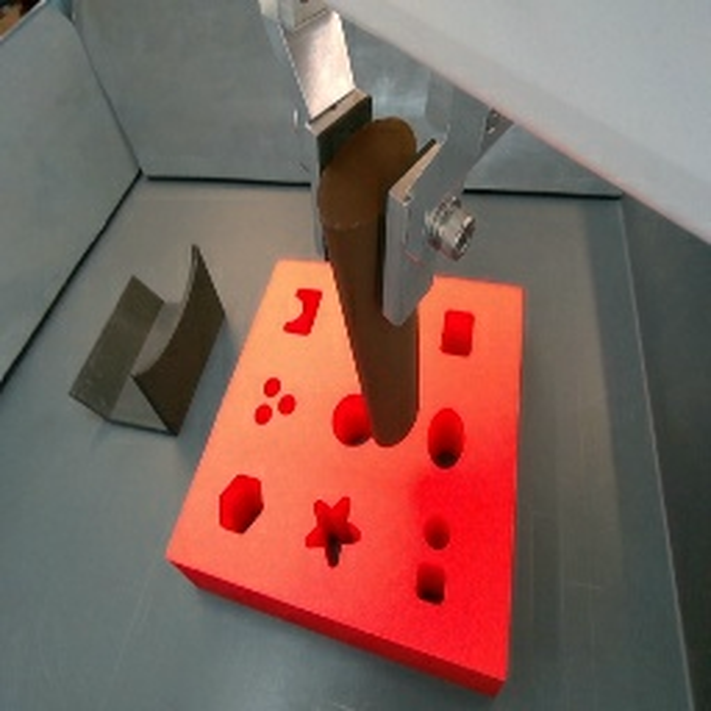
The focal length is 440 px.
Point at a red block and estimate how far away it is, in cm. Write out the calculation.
Location: (293, 509)
Opposite edges: (229, 393), (514, 494)
Span in the image = √((514 - 229)² + (494 - 393)²) = 302 px
Actual span ≈ 22.6 cm
Distance = focal length × actual span / span in the image = 440 × 22.6 / 302 = 32.9 cm
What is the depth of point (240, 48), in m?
0.568
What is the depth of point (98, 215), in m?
0.587
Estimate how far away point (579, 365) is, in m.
0.379
